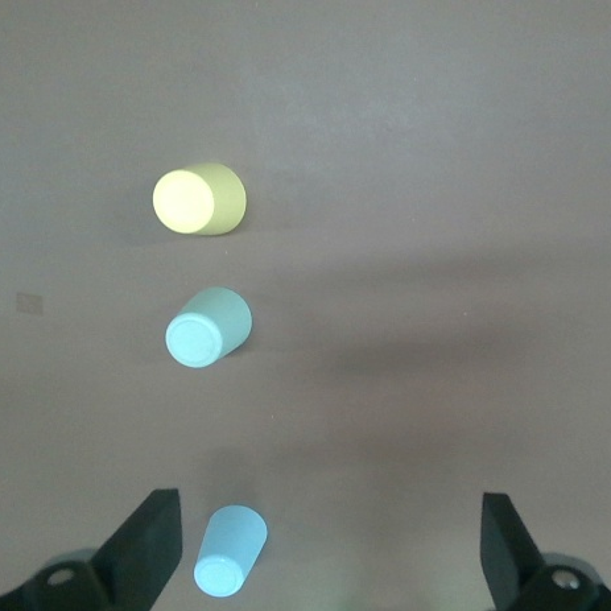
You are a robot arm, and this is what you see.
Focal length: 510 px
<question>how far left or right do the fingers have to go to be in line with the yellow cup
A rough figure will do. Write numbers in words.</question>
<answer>Left by fourteen centimetres</answer>
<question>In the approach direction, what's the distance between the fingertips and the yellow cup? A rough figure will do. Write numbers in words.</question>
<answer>Thirty-two centimetres</answer>
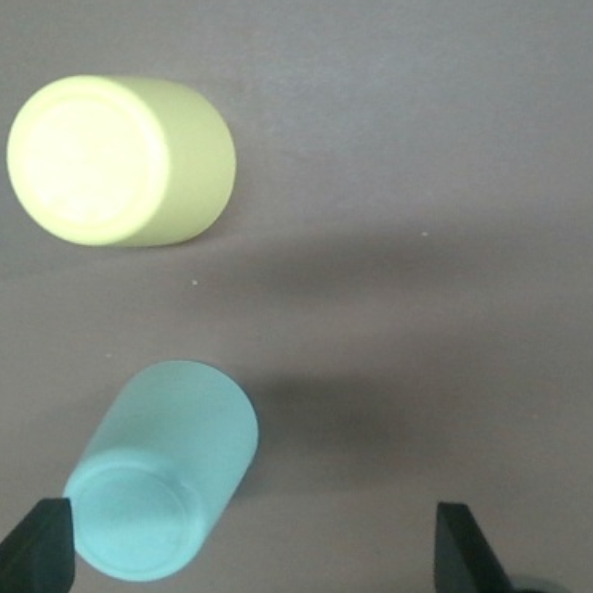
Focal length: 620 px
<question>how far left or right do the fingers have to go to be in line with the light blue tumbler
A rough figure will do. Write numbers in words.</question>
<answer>Left by four centimetres</answer>
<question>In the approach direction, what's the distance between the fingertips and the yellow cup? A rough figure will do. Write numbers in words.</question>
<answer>Five centimetres</answer>
